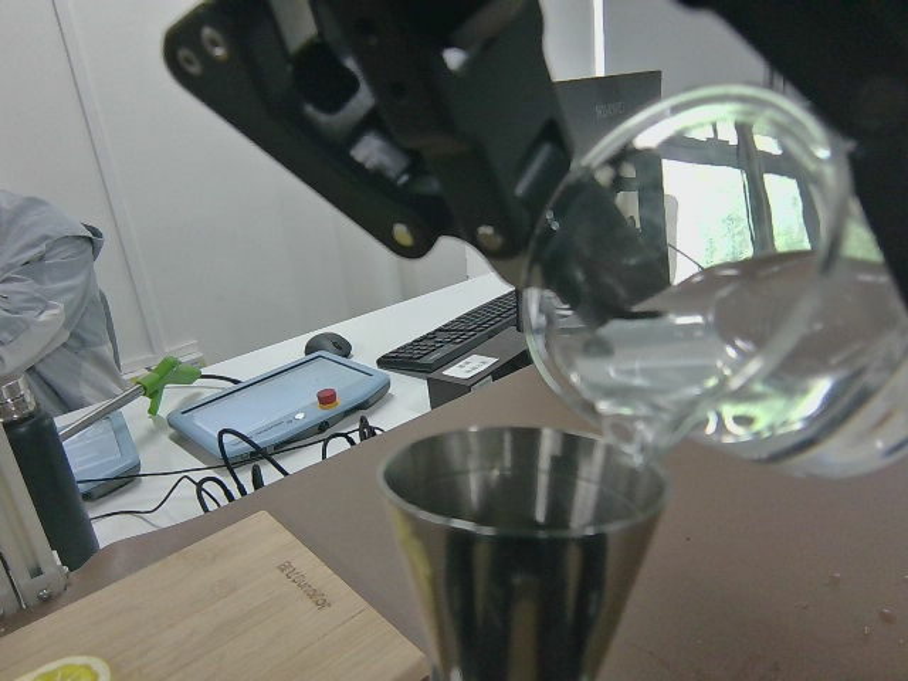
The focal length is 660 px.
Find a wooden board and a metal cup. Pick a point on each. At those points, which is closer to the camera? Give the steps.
Wooden board: at (186, 609), depth ≈ 47.7 cm
Metal cup: at (521, 546), depth ≈ 8.9 cm
Comparison: 8.9 < 47.7
Answer: metal cup
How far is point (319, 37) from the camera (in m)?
0.125
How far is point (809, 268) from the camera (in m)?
0.101
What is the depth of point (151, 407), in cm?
108.3
